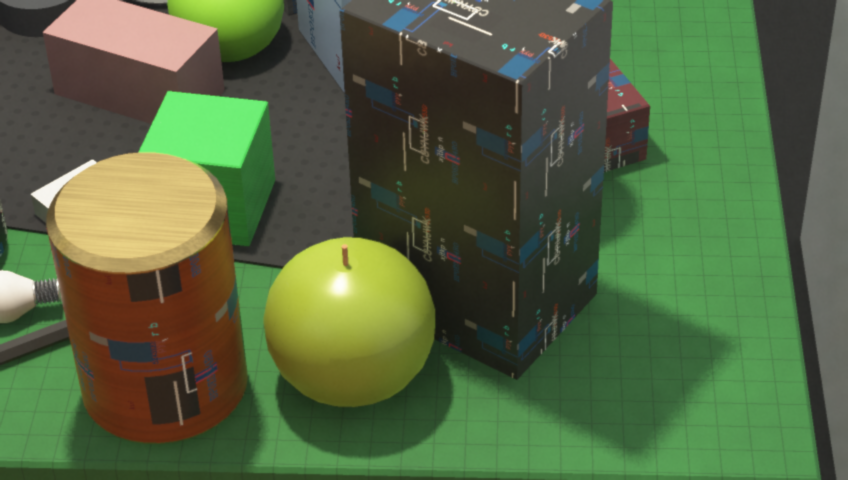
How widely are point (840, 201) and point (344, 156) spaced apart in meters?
1.008

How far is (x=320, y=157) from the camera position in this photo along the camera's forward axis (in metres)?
0.959

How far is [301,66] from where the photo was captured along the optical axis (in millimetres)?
1016

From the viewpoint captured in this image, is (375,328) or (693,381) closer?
(375,328)

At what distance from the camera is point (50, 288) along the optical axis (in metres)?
0.870

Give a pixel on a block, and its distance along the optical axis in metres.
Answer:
(130, 57), 0.958 metres

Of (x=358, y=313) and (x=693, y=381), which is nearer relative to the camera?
(x=358, y=313)

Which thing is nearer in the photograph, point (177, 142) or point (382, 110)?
point (382, 110)

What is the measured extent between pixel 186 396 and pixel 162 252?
3.14 inches

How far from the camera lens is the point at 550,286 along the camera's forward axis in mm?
832

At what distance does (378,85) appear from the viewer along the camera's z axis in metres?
0.783

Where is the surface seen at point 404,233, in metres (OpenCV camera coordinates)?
(-0.009, -0.003, 0.830)

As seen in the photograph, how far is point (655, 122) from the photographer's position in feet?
3.207

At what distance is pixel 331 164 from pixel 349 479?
20.4 cm

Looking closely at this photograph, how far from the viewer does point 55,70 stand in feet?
3.248

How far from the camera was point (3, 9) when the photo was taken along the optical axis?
1037mm

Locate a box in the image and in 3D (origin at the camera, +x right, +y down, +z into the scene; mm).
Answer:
[483, 159], at (24, -33, 769)

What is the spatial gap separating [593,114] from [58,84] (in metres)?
0.333

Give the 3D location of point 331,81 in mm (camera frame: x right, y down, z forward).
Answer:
(-50, -85, 1006)
